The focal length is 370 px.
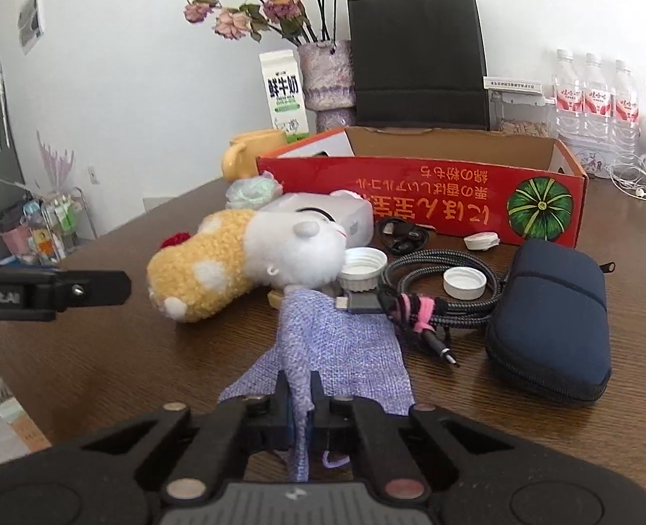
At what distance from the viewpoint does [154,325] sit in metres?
0.25

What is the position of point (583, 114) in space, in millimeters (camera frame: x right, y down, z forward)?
(489, -285, 528)

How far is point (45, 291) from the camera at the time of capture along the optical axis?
11.5 cm

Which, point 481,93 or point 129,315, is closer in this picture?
point 129,315

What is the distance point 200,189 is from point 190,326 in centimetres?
42.9

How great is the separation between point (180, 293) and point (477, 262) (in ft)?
0.66

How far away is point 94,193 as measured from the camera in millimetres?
1539

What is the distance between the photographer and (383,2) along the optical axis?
0.57 m

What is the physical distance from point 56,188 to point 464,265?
224.0 centimetres

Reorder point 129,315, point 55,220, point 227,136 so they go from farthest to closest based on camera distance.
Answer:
point 55,220, point 227,136, point 129,315

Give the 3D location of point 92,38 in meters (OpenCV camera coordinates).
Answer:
(-0.909, -0.948, 1.096)

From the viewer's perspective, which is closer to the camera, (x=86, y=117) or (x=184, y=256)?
(x=184, y=256)

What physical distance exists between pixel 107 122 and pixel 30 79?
955mm

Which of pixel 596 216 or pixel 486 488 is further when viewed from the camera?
pixel 596 216

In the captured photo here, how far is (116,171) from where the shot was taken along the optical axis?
4.505 feet

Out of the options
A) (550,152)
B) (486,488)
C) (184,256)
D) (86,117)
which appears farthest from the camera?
(86,117)

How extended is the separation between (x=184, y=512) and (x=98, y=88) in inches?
64.94

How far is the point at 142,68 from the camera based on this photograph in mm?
1051

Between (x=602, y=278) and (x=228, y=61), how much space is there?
99.9cm

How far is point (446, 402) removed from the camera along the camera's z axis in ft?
0.53

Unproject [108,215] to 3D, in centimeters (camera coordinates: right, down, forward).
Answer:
(-100.7, -24.0, 154.8)

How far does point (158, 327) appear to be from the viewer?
0.25 m

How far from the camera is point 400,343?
0.20 m
